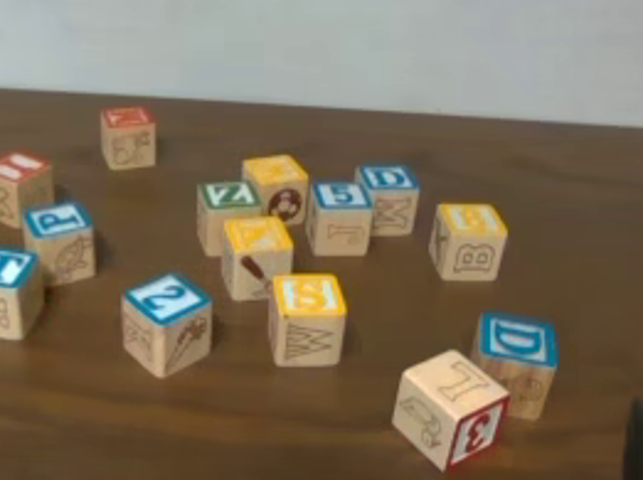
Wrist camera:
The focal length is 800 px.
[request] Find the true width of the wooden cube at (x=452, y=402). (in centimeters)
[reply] 4.4 centimetres
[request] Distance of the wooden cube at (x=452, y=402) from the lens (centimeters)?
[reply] 30.3 centimetres
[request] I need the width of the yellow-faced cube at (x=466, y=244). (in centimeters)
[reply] 3.8 centimetres
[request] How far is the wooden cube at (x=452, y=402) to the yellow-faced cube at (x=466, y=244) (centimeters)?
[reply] 12.7 centimetres
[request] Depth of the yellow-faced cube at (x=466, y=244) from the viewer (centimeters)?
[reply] 40.9 centimetres
